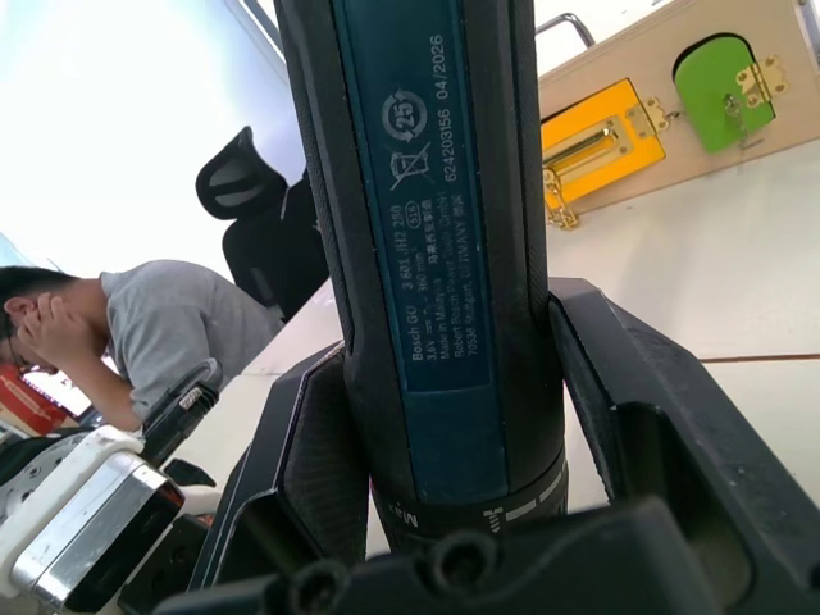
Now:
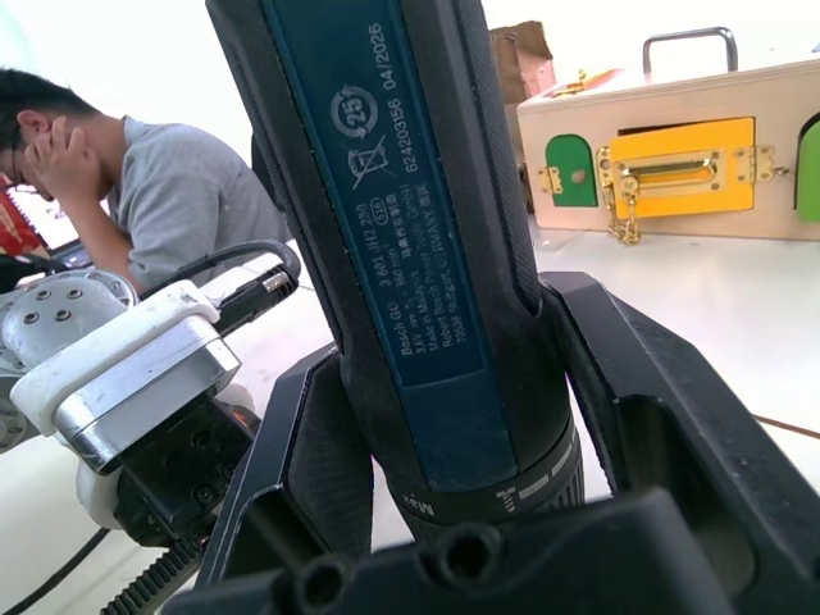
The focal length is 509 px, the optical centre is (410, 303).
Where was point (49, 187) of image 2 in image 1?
[49, 359]
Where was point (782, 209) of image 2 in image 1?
[690, 148]
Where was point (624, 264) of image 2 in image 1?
[570, 249]
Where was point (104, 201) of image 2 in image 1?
[105, 356]
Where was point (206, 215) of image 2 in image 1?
[197, 336]
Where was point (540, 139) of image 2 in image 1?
hidden
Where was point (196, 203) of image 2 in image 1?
[184, 327]
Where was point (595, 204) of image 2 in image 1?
hidden
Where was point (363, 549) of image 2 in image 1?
on the gripper
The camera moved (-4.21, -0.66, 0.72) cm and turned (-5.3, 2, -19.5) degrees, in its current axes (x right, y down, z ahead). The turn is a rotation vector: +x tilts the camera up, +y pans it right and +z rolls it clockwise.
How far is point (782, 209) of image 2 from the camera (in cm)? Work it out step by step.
In image 1: (690, 148)
Lens distortion: small
Corrected for the turn = (690, 148) rotated by (5.3, -2, 19.5) degrees = (717, 201)
Parallax in x = 717 − 782 = -65 px
Pixels from centre = 717 − 410 = 307 px
Depth = (focal length × move right − pixels from centre × move ahead) ÷ parallax = (509 × (-4.21) − 307 × 0.72) ÷ (-65) = (-2142.89 − 221.04) ÷ (-65) = -2363.93 ÷ (-65) = 36.4 cm
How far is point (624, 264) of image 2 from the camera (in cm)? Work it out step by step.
In image 1: (570, 249)
Lens distortion: small
Corrected for the turn = (570, 249) rotated by (5.3, -2, 19.5) degrees = (569, 256)
Parallax in x = 569 − 624 = -55 px
Pixels from centre = 569 − 410 = 159 px
Depth = (focal length × move right − pixels from centre × move ahead) ÷ parallax = (509 × (-4.21) − 159 × 0.72) ÷ (-55) = (-2142.89 − 114.48) ÷ (-55) = -2257.37 ÷ (-55) = 41.0 cm
